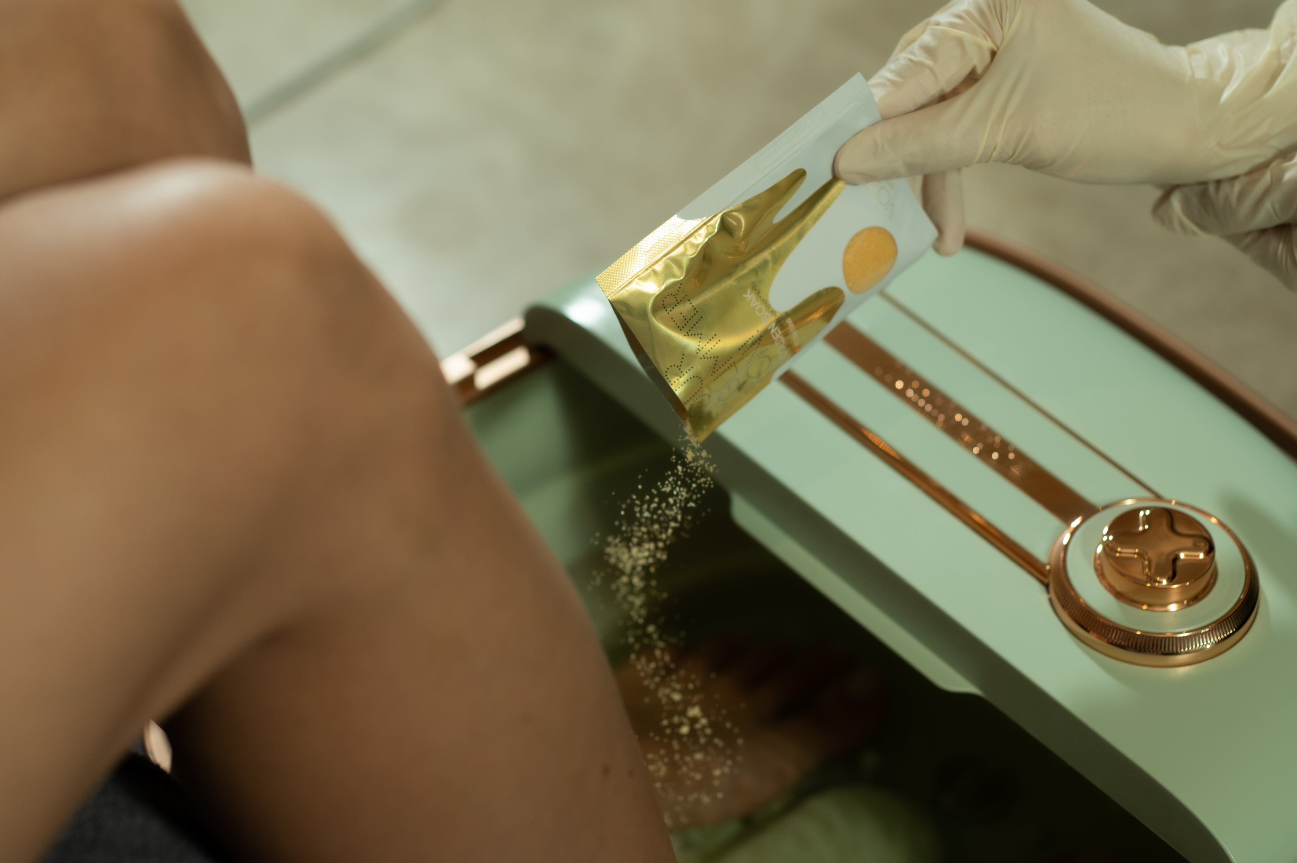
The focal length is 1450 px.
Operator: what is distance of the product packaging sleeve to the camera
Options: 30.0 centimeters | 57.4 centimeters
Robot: 57.4 centimeters
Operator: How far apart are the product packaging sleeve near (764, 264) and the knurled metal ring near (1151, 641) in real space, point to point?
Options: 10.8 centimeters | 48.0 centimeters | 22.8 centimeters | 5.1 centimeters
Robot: 22.8 centimeters
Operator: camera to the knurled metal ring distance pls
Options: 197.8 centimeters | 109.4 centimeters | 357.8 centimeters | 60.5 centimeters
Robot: 60.5 centimeters
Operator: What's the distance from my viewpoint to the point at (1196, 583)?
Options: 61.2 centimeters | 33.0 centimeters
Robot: 61.2 centimeters
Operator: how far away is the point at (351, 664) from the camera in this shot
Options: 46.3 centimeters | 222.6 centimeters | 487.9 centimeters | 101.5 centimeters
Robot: 46.3 centimeters
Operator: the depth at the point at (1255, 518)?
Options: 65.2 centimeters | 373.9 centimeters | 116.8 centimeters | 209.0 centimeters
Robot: 65.2 centimeters
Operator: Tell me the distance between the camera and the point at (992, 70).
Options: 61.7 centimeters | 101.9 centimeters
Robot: 61.7 centimeters
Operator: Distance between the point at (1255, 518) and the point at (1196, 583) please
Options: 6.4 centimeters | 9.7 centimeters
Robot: 6.4 centimeters
